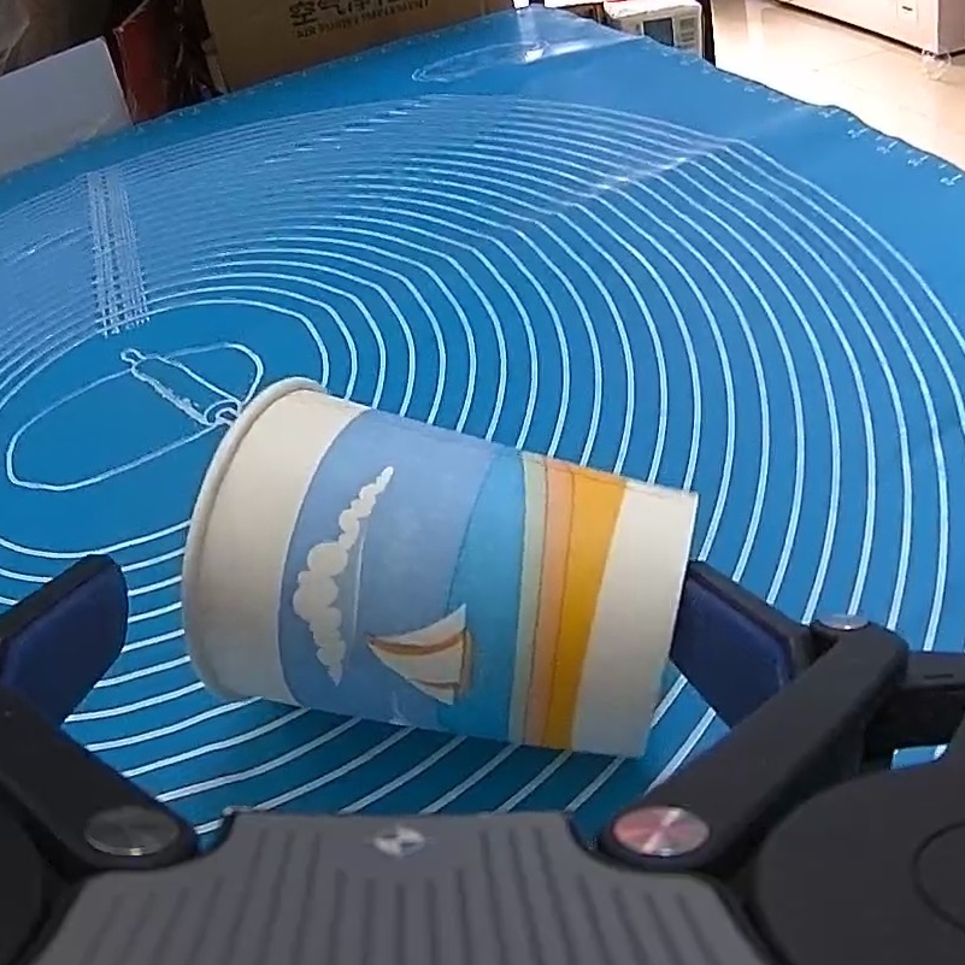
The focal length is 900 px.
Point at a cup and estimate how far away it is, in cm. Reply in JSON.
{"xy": [383, 566], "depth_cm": 13.8}
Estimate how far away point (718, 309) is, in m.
0.279
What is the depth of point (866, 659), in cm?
8.3
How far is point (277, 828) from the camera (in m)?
0.060
